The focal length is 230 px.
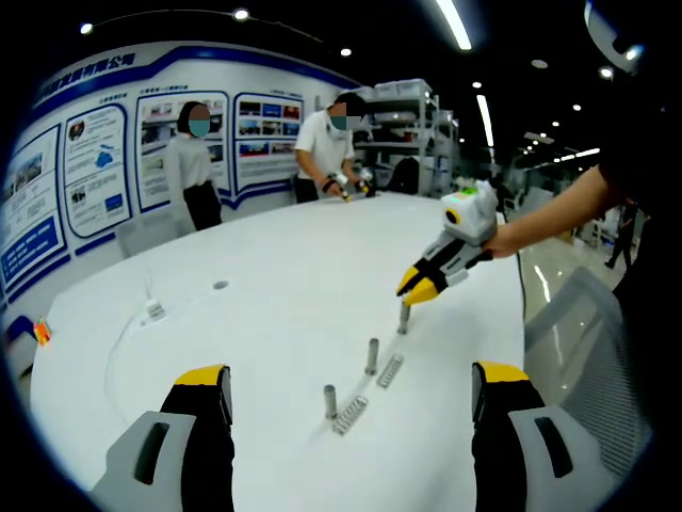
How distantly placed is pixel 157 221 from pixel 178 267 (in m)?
1.452

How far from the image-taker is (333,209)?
1153 mm

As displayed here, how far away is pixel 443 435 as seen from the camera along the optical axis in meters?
0.176

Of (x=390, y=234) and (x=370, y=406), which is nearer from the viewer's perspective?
(x=370, y=406)

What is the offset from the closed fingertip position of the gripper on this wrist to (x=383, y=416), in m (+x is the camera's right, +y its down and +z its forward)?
(0.037, 0.117, 0.094)

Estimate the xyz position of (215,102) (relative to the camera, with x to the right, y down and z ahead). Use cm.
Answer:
(-124.9, -150.6, 147.7)

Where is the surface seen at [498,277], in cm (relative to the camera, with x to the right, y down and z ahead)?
(39.1, 4.3, 48.9)

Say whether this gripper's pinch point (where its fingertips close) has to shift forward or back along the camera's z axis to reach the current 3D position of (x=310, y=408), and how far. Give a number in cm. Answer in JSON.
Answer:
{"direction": "forward", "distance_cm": 10.4}

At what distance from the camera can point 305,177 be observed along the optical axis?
1567 mm

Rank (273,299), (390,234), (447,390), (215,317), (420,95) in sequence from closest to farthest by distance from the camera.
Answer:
1. (447,390)
2. (215,317)
3. (273,299)
4. (390,234)
5. (420,95)

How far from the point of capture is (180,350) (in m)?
0.271

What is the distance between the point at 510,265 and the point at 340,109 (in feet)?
4.242

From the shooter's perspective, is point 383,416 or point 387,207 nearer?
point 383,416

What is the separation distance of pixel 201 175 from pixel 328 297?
1.411 meters

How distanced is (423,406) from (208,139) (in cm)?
235.7

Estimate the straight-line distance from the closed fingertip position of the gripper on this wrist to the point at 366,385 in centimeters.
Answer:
16.8

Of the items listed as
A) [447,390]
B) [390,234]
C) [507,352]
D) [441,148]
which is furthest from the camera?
[441,148]

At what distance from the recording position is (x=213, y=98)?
143.7 cm

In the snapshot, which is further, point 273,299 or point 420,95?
point 420,95

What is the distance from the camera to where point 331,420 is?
20.6 cm

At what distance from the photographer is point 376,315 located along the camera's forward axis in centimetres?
38.1

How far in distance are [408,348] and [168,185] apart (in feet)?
5.162

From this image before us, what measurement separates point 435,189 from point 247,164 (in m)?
2.331

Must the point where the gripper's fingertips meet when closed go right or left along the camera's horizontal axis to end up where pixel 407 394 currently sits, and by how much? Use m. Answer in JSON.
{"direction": "right", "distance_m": 0.071}

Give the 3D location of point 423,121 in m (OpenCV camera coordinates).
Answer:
(0.726, -1.332, 1.757)

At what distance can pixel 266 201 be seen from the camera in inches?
93.75

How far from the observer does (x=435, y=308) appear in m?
0.393
